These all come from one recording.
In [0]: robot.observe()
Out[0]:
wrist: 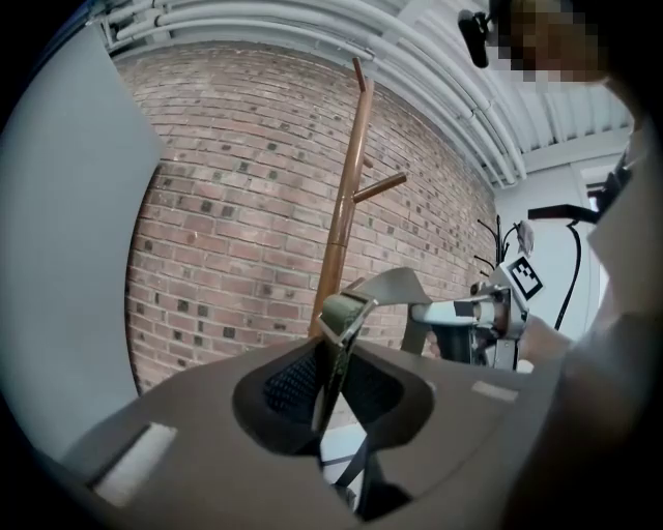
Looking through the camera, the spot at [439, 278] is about 82 centimeters away.
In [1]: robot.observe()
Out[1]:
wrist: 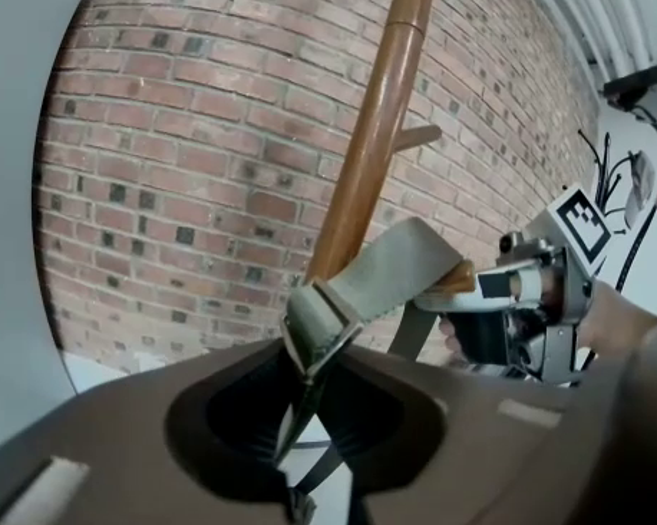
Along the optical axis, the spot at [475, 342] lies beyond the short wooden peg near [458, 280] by 7 centimeters.
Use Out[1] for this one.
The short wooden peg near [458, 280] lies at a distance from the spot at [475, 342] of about 12 centimeters.
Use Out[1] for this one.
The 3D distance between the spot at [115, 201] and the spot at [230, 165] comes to 28 centimeters.
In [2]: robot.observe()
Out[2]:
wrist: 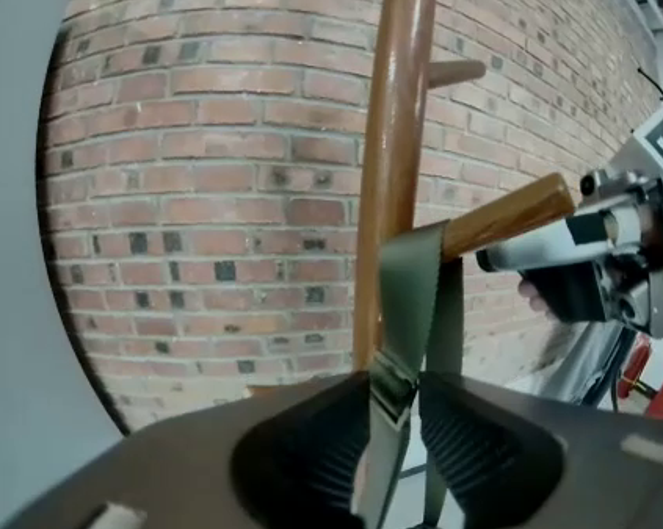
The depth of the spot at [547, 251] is 10 centimeters.
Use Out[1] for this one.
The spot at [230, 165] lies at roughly 39 centimeters from the camera.
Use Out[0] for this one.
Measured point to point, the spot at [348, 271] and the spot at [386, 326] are 34 centimeters apart.
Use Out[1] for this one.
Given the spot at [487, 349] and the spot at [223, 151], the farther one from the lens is the spot at [223, 151].
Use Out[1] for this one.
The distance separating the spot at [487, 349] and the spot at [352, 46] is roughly 59 centimeters.
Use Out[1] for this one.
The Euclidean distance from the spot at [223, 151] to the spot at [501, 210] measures 91 centimeters.
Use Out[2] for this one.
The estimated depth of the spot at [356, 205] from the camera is 46 centimeters.
